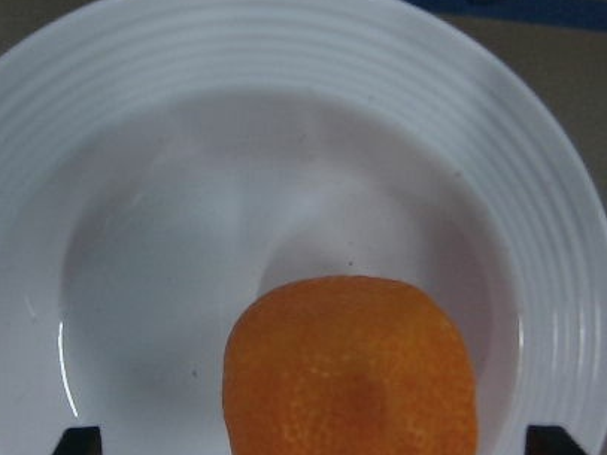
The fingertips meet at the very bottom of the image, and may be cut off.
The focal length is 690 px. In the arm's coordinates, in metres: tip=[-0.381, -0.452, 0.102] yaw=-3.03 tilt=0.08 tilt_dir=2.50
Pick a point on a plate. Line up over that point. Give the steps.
Plate: at (200, 142)
Spot straight below the gripper: (293, 394)
Offset right in the image ≈ -0.024 m
Offset up in the image ≈ 0.065 m
Image right, in the arm's axes = (cos(yaw), sin(yaw)) = (cos(-3.03), sin(-3.03)) = (-0.994, -0.111)
Image up, in the arm's axes = (-sin(yaw), cos(yaw)) = (0.111, -0.994)
Move = offset right × image right + offset up × image up = -0.024 × (-0.994, -0.111) + 0.065 × (0.111, -0.994) = (0.031, -0.062) m
New position = tip + move = (-0.381, -0.452) + (0.031, -0.062) = (-0.350, -0.514) m
Distance to move = √(0.031² + (-0.062)²) = 0.069 m
Lined up before the move (within 0.02 m)? 0.069 ≥ 0.02, so no
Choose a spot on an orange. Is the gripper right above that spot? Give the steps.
Orange: at (349, 376)
Spot straight below the gripper: (293, 394)
Offset right in the image ≈ 0.016 m
Offset up in the image ≈ 0.004 m
Image right, in the arm's axes = (cos(yaw), sin(yaw)) = (cos(-3.03), sin(-3.03)) = (-0.994, -0.111)
Image up, in the arm's axes = (-sin(yaw), cos(yaw)) = (0.111, -0.994)
Move = offset right × image right + offset up × image up = 0.016 × (-0.994, -0.111) + 0.004 × (0.111, -0.994) = (-0.015, -0.006) m
New position = tip + move = (-0.381, -0.452) + (-0.015, -0.006) = (-0.396, -0.458) m
Distance to move = √((-0.015)² + (-0.006)²) = 0.016 m
Lined up (within 0.02 m)? 0.016 < 0.02, so yes
